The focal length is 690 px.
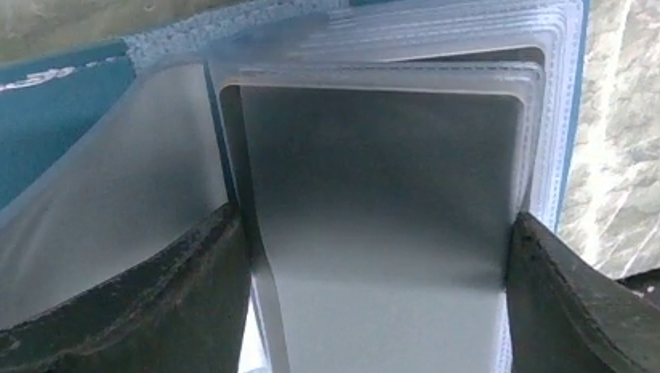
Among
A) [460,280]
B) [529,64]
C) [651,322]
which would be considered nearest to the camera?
[651,322]

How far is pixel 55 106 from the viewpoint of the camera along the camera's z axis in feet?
0.417

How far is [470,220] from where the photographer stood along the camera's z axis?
13.3 centimetres

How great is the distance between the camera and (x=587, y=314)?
0.086 metres

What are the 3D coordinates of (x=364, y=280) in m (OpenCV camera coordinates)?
(0.008, 0.020, 0.147)

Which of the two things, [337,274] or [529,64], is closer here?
[529,64]

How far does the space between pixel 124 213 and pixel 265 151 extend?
27mm

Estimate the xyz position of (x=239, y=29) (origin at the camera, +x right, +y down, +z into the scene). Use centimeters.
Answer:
(-1.7, -3.0, 13.2)

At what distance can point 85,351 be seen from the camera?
0.254ft

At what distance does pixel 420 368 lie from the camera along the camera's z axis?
0.162 meters

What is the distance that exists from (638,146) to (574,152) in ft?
0.083

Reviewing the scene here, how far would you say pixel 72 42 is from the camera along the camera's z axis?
12.4 centimetres

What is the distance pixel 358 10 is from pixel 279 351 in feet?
0.259

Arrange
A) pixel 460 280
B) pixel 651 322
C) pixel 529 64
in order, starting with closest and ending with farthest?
1. pixel 651 322
2. pixel 529 64
3. pixel 460 280

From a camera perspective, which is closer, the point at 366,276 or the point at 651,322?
the point at 651,322

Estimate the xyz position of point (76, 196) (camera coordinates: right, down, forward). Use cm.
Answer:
(-4.3, 0.1, 12.4)

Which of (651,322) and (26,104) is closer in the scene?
(651,322)

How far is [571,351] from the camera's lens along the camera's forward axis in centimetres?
8.5

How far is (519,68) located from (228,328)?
0.068m

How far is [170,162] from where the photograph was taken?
0.133 meters

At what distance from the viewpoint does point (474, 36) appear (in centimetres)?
13.1

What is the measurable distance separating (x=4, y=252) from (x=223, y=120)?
41mm

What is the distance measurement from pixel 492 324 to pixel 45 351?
0.321 feet
